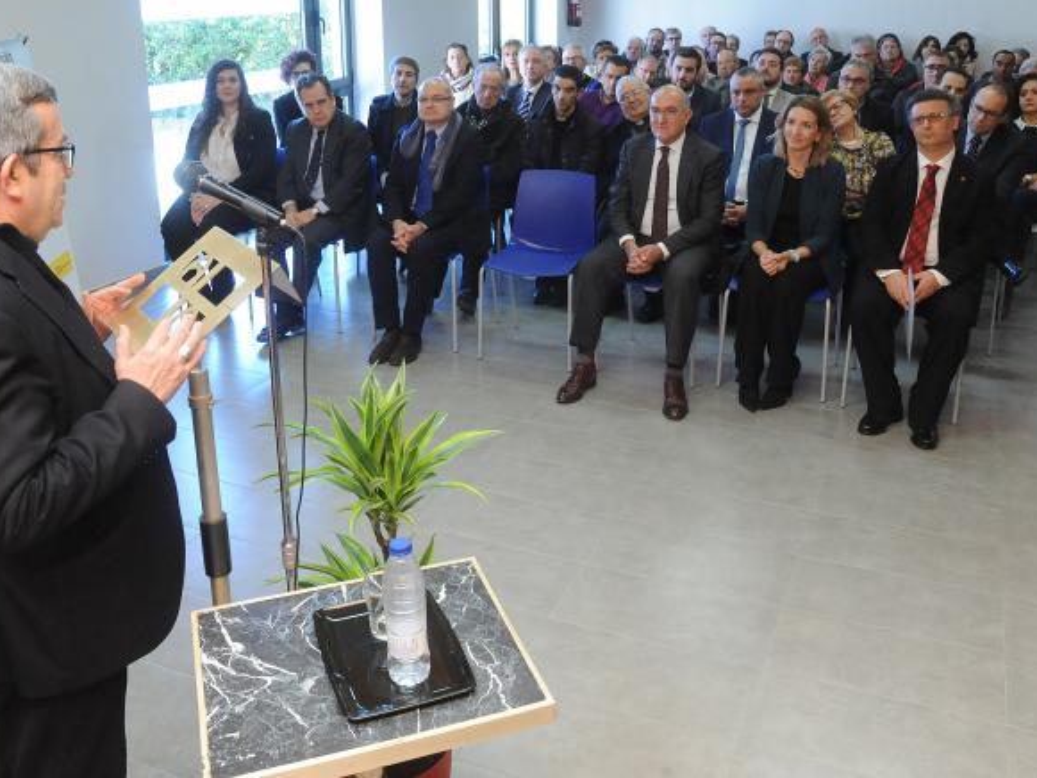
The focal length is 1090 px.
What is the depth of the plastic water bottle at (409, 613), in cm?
168.1
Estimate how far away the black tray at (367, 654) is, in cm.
170.9
